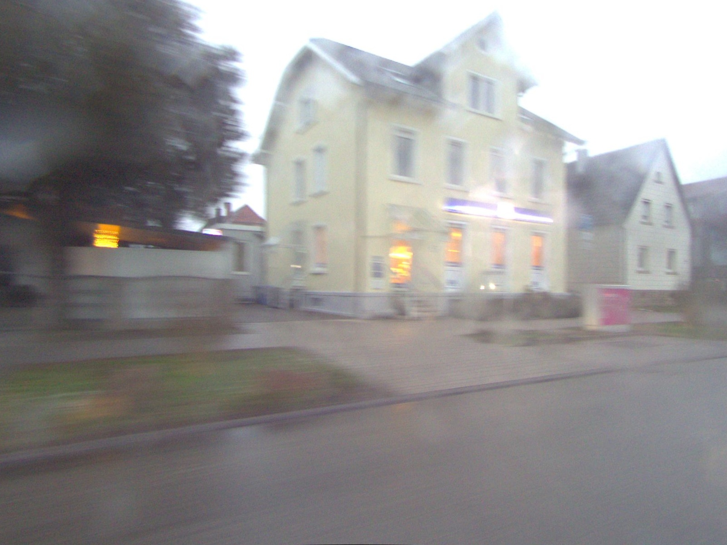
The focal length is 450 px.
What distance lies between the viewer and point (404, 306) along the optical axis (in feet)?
55.8

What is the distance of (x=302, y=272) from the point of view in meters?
21.7

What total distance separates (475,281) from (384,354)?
11842mm

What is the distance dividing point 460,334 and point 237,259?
70.4ft

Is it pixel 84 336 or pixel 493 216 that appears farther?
pixel 493 216

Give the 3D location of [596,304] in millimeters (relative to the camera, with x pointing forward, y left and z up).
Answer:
(13807, -7150, -939)

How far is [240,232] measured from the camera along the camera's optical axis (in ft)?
88.3

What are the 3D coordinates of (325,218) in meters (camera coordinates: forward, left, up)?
(19.62, 1.66, 2.26)

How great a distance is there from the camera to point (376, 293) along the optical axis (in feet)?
56.3

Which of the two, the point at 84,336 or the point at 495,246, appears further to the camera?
the point at 495,246

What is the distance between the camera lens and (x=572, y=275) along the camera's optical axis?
28.1 m

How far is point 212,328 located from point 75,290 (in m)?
7.70

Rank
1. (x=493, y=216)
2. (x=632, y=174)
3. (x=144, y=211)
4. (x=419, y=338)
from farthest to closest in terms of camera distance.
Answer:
(x=632, y=174) > (x=493, y=216) > (x=144, y=211) > (x=419, y=338)

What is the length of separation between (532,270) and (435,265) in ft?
21.3

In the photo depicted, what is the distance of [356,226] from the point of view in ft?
57.1

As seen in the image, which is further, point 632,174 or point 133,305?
point 632,174

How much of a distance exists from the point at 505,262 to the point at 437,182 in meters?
5.29

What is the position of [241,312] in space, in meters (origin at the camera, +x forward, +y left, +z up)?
(6.77, 1.86, -0.58)

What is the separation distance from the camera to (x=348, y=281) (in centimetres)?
1784

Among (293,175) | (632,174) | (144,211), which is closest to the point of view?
(144,211)

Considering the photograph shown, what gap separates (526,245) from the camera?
71.5 feet

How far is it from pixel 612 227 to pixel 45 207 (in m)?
26.9

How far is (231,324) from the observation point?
688cm
